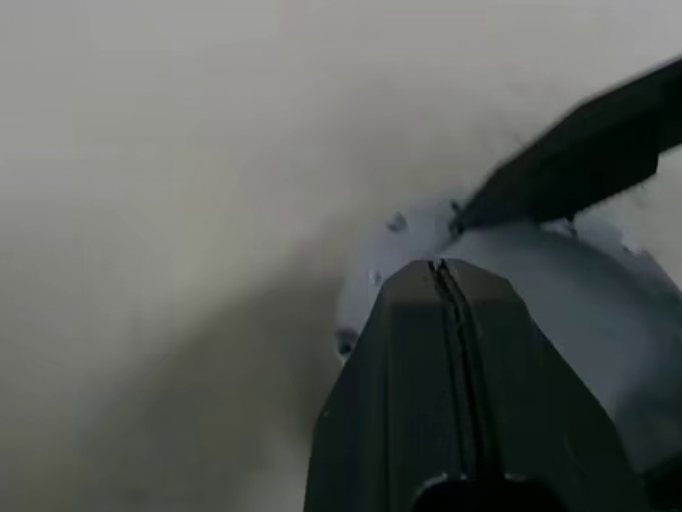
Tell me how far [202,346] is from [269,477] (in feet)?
0.114

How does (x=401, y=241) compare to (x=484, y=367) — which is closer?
(x=484, y=367)

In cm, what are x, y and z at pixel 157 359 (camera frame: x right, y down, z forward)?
(-4.2, 2.4, 14.9)

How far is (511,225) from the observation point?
153mm

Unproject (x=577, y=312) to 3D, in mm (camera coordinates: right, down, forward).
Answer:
(51, 12, 133)

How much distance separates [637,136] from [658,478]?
7.3 cm

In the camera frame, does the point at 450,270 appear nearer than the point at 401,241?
Yes

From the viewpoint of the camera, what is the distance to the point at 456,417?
0.062 m

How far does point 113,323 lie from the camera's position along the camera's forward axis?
0.500 feet

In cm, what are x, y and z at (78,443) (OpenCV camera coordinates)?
(-5.3, 3.8, 13.5)

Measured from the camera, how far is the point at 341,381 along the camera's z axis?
74 millimetres

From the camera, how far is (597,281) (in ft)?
0.456

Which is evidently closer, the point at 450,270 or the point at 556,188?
the point at 450,270

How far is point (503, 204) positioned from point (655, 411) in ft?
0.185

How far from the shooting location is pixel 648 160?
0.144m

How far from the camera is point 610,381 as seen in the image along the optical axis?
12.3 centimetres

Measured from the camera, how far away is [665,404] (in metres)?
0.121

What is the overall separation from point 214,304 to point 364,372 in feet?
0.319

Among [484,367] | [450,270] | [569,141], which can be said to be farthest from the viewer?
[569,141]

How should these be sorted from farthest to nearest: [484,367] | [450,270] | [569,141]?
1. [569,141]
2. [450,270]
3. [484,367]

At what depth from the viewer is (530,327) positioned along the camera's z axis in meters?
0.071

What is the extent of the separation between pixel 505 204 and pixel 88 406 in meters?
0.103

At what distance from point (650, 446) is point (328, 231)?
0.099 metres
